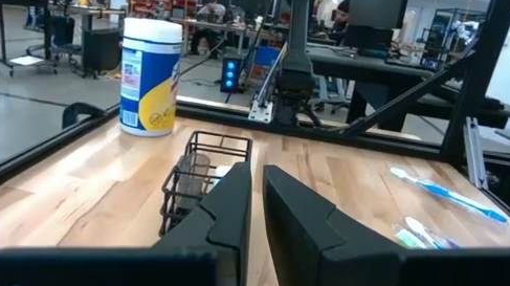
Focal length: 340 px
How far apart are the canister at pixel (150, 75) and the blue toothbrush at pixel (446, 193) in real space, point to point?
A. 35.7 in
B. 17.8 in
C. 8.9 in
B
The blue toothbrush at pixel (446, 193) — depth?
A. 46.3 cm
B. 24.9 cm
A
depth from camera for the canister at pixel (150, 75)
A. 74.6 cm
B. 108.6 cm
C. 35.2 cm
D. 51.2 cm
D
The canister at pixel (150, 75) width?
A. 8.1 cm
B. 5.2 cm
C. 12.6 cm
A
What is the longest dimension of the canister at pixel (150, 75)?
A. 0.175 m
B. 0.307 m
A
